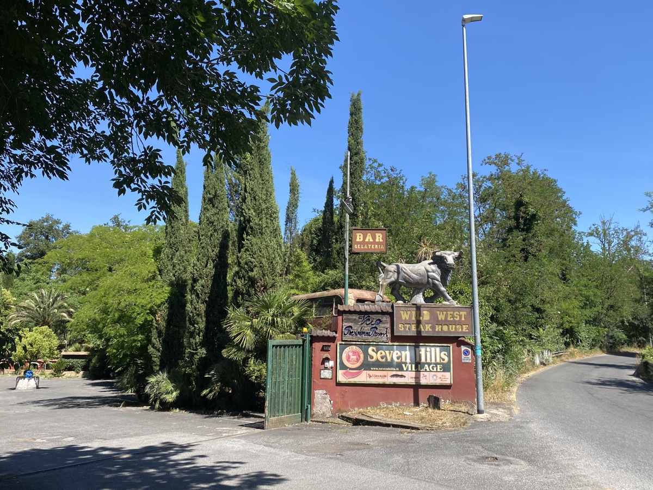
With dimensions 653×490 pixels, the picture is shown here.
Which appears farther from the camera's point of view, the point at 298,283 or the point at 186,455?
the point at 298,283

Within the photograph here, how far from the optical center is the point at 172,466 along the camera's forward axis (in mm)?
7305

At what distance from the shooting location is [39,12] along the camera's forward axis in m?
4.92

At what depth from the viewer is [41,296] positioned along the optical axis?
44219 millimetres

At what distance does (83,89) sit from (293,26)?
3.11 meters

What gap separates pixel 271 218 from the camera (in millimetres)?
16609

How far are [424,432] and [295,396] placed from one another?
327 cm

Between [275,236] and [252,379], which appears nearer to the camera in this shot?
[252,379]

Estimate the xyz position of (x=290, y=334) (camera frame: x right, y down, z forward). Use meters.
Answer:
(-1.01, 2.50, 13.24)

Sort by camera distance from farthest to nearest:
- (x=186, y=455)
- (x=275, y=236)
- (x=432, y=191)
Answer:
(x=432, y=191) > (x=275, y=236) > (x=186, y=455)

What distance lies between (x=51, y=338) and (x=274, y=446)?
34.8 m

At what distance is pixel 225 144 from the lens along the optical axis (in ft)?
20.7

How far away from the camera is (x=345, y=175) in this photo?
28922 millimetres

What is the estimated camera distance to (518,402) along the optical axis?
13.8 metres

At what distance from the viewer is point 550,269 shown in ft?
95.9

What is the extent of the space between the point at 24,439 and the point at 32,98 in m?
9.25

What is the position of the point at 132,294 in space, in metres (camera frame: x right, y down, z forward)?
(-8.05, 2.07, 19.64)

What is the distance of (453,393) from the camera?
1220cm

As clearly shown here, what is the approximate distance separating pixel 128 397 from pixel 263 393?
1176cm

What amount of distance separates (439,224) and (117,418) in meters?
21.6

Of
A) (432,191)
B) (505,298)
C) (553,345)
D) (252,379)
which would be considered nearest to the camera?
(252,379)

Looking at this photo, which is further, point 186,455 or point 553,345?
point 553,345

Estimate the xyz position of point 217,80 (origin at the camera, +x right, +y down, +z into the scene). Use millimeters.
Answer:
(-1450, -2180, 6289)
